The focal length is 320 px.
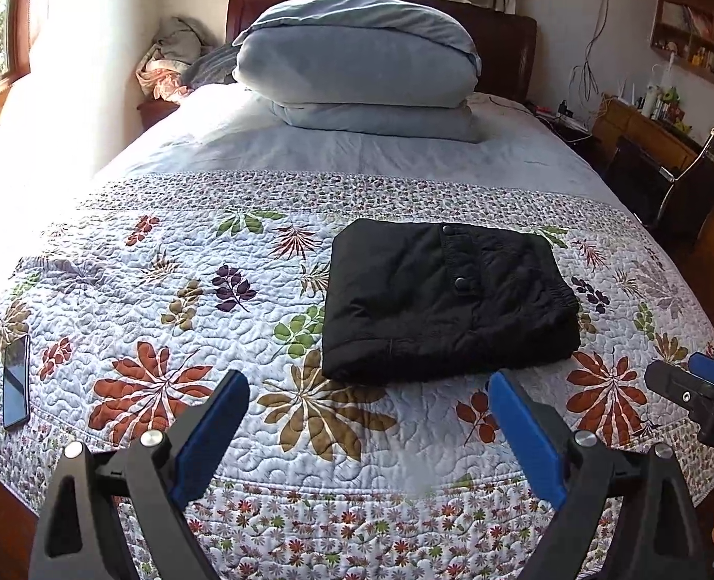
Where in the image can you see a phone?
(17,381)

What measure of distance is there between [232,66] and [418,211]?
4.448 feet

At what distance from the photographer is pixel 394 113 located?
84.5 cm

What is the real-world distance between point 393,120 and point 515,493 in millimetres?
950

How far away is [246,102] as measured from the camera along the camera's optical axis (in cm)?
95.3

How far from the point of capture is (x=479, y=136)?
3.158 ft

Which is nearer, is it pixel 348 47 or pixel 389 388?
pixel 389 388

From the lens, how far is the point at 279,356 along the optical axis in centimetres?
38.7

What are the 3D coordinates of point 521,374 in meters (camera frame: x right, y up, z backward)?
(0.219, -0.114, -0.373)

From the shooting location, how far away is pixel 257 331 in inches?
16.31

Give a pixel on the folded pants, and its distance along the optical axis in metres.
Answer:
(445, 307), 0.384 metres

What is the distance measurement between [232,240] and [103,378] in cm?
33.3

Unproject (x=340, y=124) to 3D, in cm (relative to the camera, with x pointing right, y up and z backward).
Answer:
(-5.3, 50.4, -87.6)

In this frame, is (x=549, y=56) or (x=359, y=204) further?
(x=549, y=56)

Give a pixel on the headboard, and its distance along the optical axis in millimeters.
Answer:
(507, 48), 1297 millimeters

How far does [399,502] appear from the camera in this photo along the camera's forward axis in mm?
267

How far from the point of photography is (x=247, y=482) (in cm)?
27.0

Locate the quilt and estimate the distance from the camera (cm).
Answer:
(264, 446), 30.0 cm

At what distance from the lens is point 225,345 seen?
0.40m

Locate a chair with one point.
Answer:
[698, 188]

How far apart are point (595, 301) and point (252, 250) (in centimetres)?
63.8

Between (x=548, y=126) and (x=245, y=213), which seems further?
(x=548, y=126)
